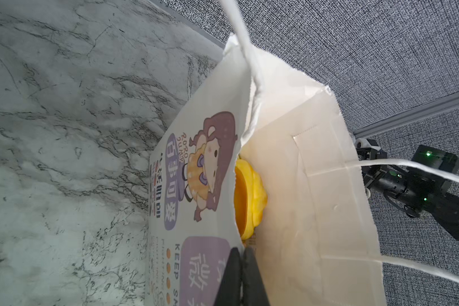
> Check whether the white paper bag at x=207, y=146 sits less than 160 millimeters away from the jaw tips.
Yes
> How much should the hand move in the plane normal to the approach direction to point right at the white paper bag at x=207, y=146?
Left 18 millimeters, up 33 millimeters
